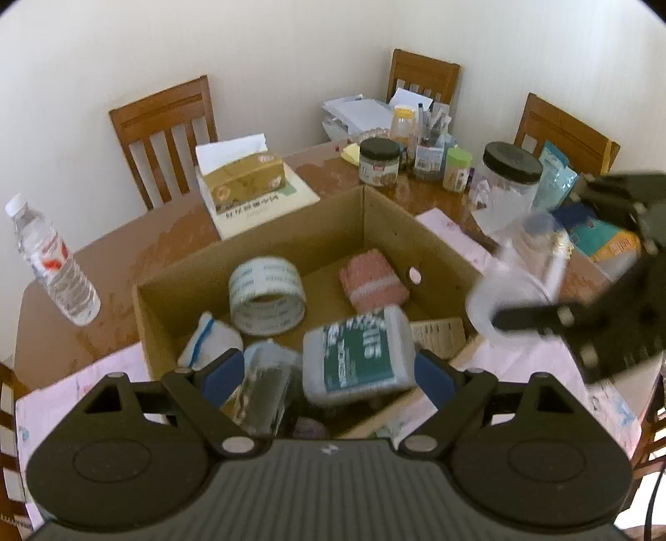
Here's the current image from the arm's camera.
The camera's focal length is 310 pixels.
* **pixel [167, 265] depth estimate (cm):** 43.7
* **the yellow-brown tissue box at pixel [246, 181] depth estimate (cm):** 46.4
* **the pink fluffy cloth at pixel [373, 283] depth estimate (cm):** 35.2
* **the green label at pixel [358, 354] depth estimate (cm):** 22.2
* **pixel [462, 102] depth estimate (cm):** 106.6
